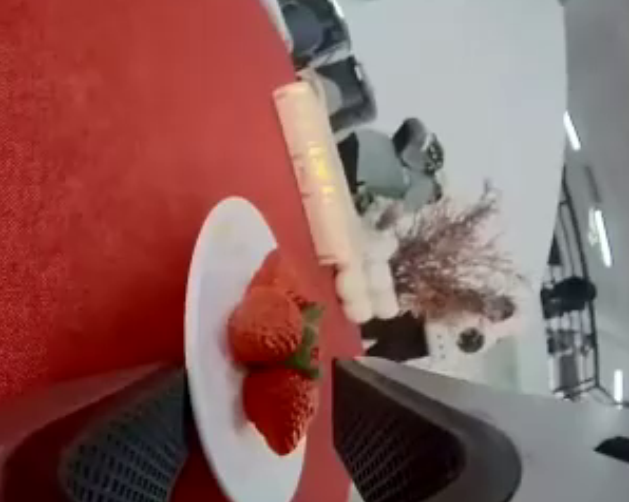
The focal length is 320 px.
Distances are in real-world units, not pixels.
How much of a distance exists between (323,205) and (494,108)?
3243mm

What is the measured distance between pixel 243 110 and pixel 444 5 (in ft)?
12.29

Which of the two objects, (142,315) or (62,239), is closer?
(62,239)

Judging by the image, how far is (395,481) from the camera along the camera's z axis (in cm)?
7.5

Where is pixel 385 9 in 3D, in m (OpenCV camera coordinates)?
(0.835, -2.492, 2.799)

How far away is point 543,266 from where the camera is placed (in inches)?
113.40

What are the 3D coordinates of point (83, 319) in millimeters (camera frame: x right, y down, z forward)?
(-61, 21, 73)

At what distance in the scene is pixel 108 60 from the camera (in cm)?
9.1

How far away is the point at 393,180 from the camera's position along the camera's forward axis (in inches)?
80.01

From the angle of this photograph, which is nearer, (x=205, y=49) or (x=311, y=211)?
(x=205, y=49)

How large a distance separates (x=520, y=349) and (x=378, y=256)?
14.841 feet

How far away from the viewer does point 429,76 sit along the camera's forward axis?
110.81 inches

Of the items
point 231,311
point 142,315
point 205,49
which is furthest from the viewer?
point 205,49

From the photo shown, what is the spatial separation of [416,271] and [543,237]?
3195 mm

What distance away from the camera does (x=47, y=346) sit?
6.1 centimetres

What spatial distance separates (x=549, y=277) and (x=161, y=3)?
15.573ft

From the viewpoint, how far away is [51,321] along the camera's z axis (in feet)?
0.21

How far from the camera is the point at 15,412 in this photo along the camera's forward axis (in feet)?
0.14

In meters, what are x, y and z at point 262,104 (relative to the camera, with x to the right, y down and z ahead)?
(-0.049, -0.145, 0.291)

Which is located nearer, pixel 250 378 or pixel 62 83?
pixel 62 83

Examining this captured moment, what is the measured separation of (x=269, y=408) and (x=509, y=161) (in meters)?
3.41

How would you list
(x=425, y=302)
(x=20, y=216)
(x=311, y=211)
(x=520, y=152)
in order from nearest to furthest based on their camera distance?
(x=20, y=216) → (x=311, y=211) → (x=425, y=302) → (x=520, y=152)

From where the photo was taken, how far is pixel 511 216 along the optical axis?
2872mm
